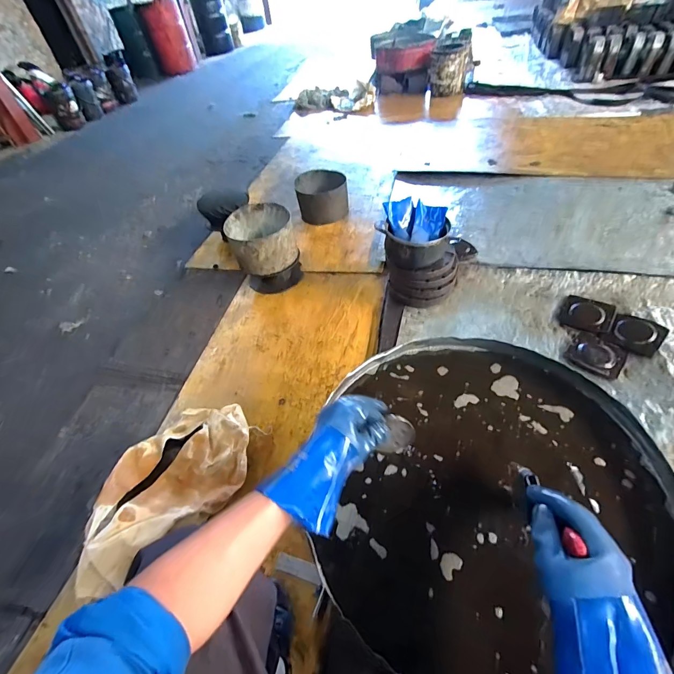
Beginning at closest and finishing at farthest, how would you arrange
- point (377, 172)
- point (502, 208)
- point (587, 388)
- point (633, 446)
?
1. point (633, 446)
2. point (587, 388)
3. point (502, 208)
4. point (377, 172)

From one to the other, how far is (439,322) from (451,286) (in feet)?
0.610

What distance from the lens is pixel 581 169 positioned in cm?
207.9

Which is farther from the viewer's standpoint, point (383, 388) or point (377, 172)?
point (377, 172)

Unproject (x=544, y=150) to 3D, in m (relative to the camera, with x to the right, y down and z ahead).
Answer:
(1.311, -1.178, 2.268)

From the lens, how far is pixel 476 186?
208.8 centimetres

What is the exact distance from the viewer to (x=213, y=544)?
0.391 meters

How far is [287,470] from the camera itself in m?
0.455

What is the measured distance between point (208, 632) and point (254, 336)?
3.731ft

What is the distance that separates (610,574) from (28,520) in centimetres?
129.7

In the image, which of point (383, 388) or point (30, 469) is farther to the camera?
point (30, 469)

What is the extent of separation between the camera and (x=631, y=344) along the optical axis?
1205mm

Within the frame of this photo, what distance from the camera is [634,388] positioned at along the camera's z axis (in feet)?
3.641

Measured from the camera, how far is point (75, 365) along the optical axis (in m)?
1.403

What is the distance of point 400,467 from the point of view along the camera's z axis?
62.4 cm

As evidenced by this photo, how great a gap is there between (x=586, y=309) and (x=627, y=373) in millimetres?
270

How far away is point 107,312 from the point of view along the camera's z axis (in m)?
1.614

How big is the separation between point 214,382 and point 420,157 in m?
1.969

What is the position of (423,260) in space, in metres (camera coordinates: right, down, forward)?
(0.308, -0.272, 1.277)

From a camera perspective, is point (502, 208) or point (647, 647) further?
point (502, 208)

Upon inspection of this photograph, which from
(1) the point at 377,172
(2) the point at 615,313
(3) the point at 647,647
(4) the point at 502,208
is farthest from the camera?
(1) the point at 377,172

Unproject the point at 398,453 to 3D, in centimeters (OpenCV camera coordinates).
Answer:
(11.1, 20.8, 64.0)

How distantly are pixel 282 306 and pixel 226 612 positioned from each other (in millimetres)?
1249
